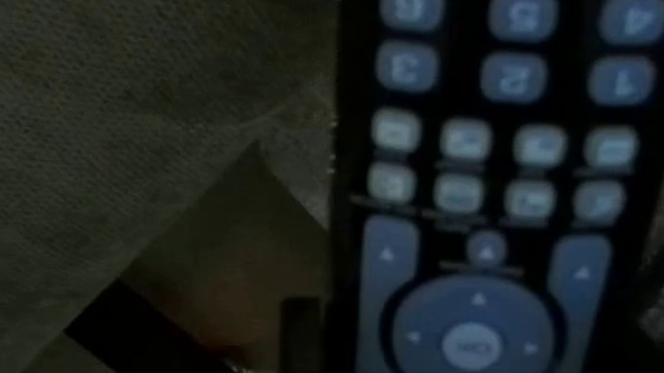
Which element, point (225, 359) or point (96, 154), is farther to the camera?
point (225, 359)

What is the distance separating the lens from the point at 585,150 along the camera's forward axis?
0.121 metres

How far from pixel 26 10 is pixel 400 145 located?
18.3cm

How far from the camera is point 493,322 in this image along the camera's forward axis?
0.136 meters

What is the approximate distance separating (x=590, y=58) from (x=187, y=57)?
19.1 centimetres

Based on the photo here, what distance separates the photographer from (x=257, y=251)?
100.9 cm

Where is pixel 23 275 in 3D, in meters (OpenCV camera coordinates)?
(-0.119, 0.034, 0.336)

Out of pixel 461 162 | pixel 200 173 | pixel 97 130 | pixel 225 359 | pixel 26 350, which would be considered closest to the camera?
pixel 461 162

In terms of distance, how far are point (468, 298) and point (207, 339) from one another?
0.943 m

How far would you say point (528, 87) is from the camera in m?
0.116

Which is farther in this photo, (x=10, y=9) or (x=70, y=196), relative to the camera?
(x=70, y=196)

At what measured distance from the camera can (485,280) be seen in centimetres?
13.2

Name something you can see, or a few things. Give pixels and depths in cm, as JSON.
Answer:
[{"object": "black remote", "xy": [470, 153], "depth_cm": 12.2}]

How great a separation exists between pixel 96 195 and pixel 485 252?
0.218m

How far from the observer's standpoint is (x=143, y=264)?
1.024 meters

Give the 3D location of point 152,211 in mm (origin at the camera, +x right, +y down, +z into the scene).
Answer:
(-71, 10, 348)

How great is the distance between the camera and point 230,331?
1048mm

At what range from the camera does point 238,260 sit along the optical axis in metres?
1.017
